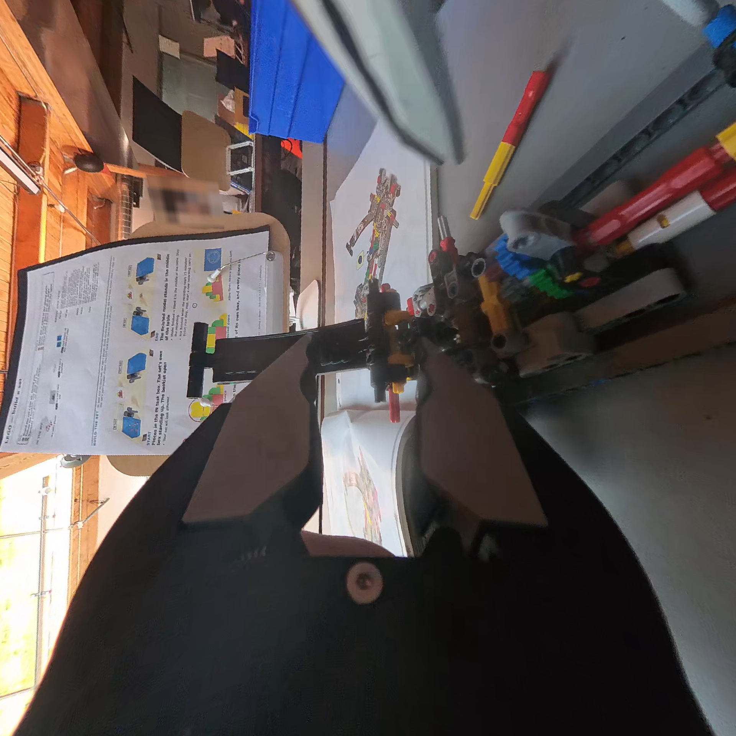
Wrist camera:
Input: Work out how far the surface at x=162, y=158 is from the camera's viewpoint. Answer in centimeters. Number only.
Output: 144.1
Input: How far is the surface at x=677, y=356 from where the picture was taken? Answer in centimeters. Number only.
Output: 8.1
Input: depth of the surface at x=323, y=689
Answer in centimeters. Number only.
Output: 4.0
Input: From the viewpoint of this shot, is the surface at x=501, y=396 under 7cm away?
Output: no
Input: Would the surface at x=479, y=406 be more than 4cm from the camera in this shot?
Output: yes
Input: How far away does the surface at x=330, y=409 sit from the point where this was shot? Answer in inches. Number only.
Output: 15.3
